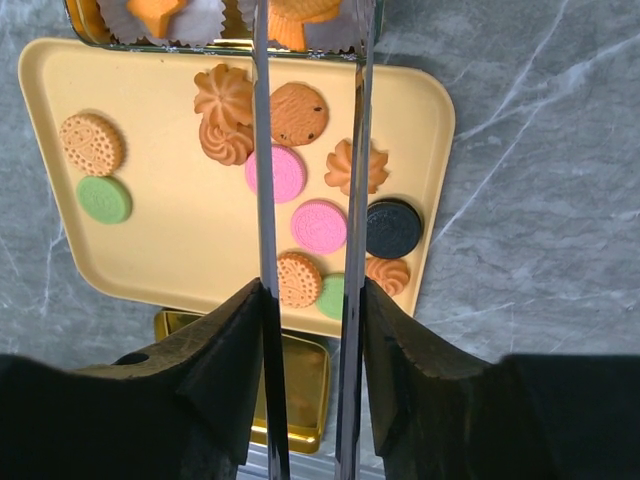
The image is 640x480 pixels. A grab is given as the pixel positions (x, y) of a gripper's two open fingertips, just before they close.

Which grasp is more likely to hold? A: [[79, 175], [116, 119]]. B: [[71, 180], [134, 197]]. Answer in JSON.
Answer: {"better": "B", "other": "slips"}

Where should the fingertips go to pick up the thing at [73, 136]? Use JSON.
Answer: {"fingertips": [[61, 149], [134, 148]]}

